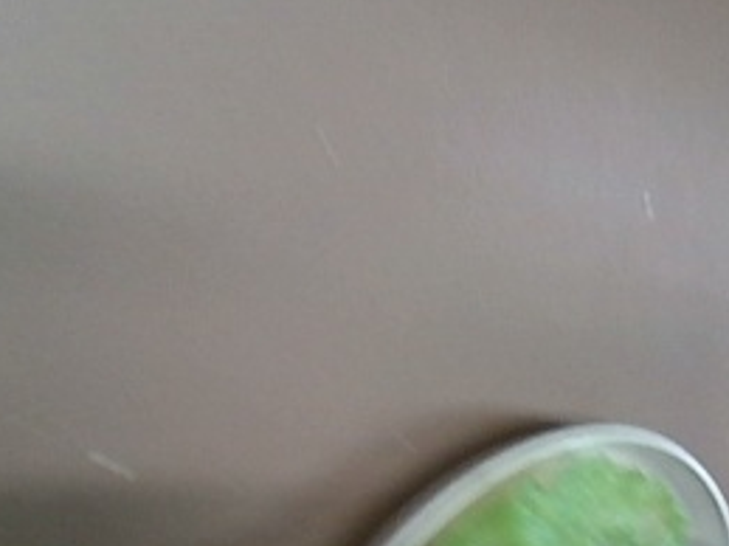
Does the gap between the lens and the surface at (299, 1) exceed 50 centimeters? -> No.
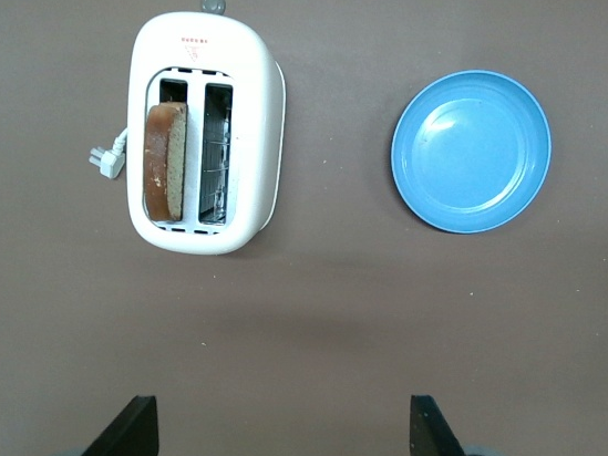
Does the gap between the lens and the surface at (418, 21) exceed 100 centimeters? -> No.
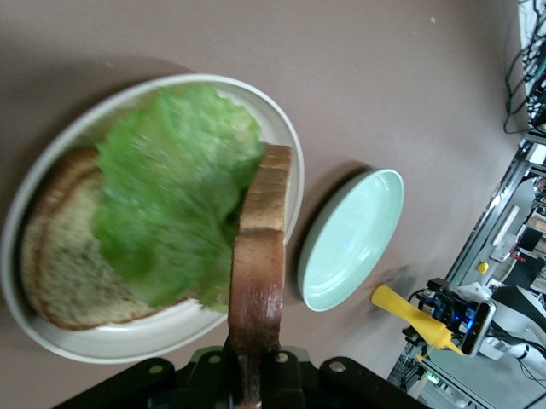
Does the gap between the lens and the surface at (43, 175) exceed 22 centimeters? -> No.
